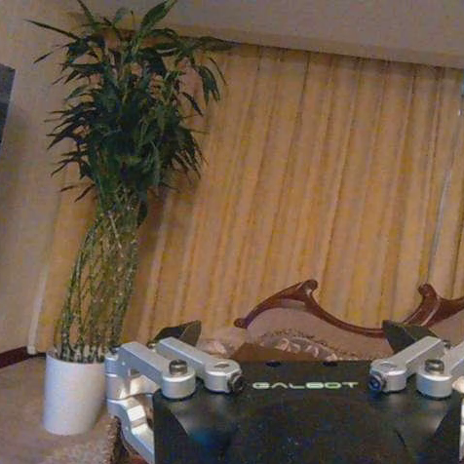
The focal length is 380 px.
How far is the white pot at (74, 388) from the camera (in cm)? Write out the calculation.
True span ≈ 34.1 cm
Edges: (72, 434), (76, 363)
Apparent span = √((76 − 72)² + (434 − 363)²) = 71 px
Distance = focal length × true span ÷ apparent span = 380 × 34.1 ÷ 71 = 182.5 cm
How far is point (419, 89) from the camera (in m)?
2.425
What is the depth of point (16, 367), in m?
2.361
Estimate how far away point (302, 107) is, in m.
2.499
